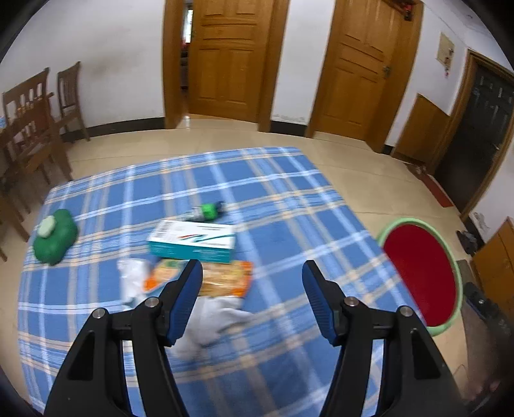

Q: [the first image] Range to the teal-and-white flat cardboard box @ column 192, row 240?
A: ~18.8 cm
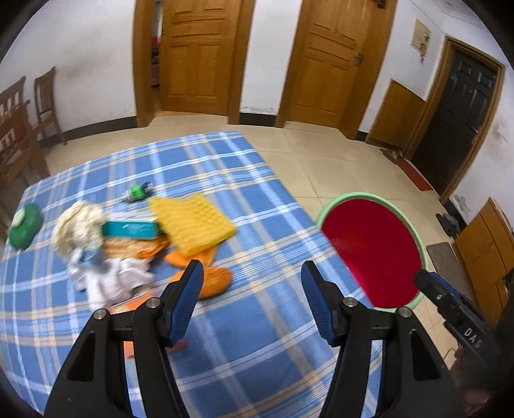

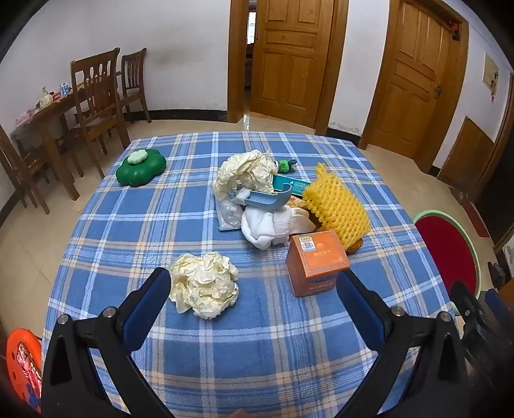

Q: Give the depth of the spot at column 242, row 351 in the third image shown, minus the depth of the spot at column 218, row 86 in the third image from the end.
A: -150.5 cm
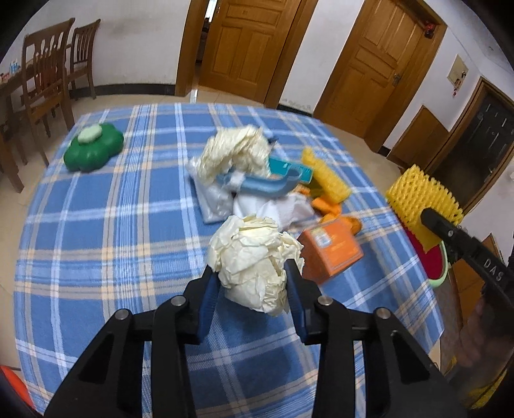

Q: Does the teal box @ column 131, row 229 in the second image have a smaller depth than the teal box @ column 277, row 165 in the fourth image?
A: Yes
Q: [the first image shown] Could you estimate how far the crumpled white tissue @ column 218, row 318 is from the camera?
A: ~13.7 cm
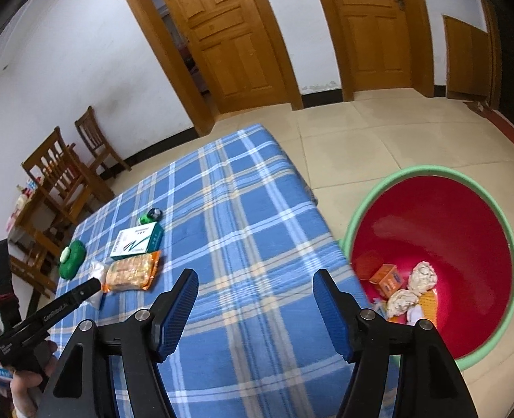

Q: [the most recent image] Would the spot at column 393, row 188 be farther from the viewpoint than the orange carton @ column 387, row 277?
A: No
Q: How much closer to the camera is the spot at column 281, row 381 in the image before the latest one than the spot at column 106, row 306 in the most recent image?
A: 10.4 cm
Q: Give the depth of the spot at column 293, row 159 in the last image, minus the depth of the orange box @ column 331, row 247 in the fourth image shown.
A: 105.6 cm
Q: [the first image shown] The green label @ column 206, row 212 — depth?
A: ~23.7 cm
